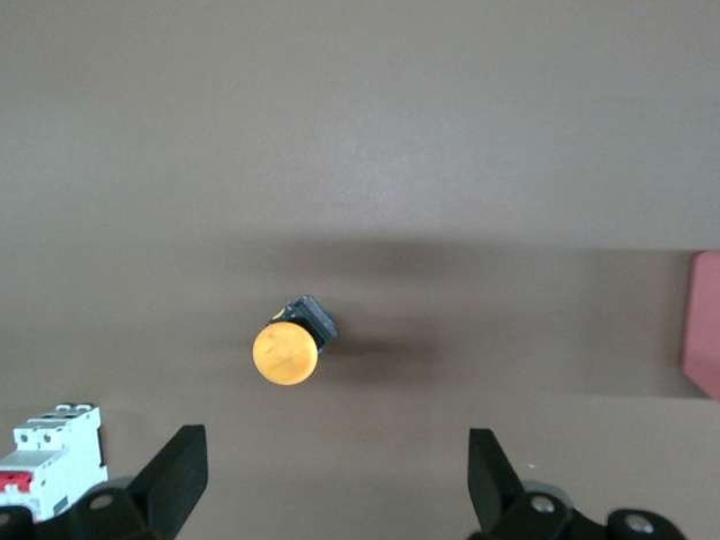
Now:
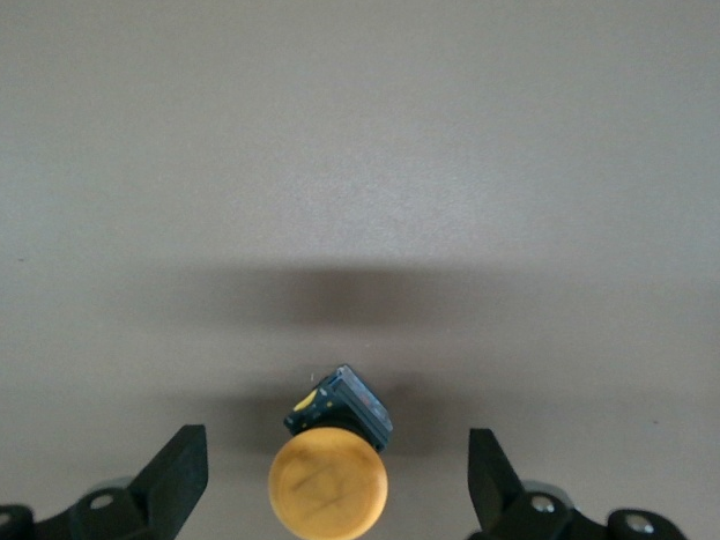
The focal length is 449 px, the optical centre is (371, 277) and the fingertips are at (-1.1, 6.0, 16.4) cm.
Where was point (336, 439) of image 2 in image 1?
[289, 328]
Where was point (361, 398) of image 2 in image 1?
[316, 315]
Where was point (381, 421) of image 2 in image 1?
[328, 330]
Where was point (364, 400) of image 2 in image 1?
[318, 317]
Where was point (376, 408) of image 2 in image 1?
[326, 322]
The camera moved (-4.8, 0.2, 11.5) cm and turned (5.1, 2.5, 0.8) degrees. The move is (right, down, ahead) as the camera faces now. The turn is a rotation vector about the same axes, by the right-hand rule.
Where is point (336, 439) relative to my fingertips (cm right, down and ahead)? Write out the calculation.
Same point in image 1: (289, 328)
Lens distortion: small
With the camera's turn undone = (289, 328) rotated by (-5.1, -2.5, -0.8) degrees = (268, 371)
Disparity in x = 268 - 336 = -68 px
Pixels from centre = 268 - 371 = -103 px
Depth = (focal length * move right - pixels from centre * move ahead) / disparity = (449 * (-4.8) - (-103) * 11.5) / (-68) = (-2155.2 - (-1184.5)) / (-68) = -970.7 / (-68) = 14.3 cm
Right of the camera = (x - centre x) * depth / focal length = (336 - 371) * 14.3 / 449 = -1.1 cm
Down from the camera = (y - centre y) * depth / focal length = (439 - 277) * 14.3 / 449 = 5.2 cm
Offset = (right, down, depth) - fingertips = (-1.1, 5.2, 14.3) - (-1.1, 6.0, 16.4) = (0.0, -0.8, -2.1) cm
Between the fingers? yes
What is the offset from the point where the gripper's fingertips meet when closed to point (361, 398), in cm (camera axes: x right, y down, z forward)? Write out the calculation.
Same point in image 1: (316, 315)
Lens distortion: small
With the camera's turn undone = (316, 315) rotated by (-5.1, -2.5, -0.8) degrees = (296, 357)
Disparity in x = 296 - 361 = -65 px
Pixels from centre = 296 - 371 = -75 px
Depth = (focal length * move right - pixels from centre * move ahead) / disparity = (449 * (-4.8) - (-75) * 11.5) / (-65) = (-2155.2 - (-862.5)) / (-65) = -1292.7 / (-65) = 19.9 cm
Right of the camera = (x - centre x) * depth / focal length = (361 - 371) * 19.9 / 449 = -0.4 cm
Down from the camera = (y - centre y) * depth / focal length = (398 - 277) * 19.9 / 449 = 5.4 cm
Offset = (right, down, depth) - fingertips = (-0.4, 5.4, 19.9) - (-1.1, 6.0, 16.4) = (0.7, -0.6, 3.5) cm
Between the fingers? no
